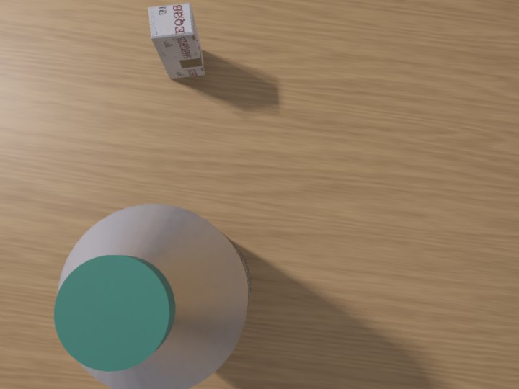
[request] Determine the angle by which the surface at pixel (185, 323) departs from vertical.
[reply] 26 deg
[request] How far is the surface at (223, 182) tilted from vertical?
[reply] 90 deg
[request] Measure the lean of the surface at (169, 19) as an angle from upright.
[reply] 90 deg
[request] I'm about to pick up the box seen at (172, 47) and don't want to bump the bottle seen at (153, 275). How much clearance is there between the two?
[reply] 93 mm
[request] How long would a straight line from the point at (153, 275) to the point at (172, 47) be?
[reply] 205 mm
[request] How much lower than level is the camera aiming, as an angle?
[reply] 84 deg
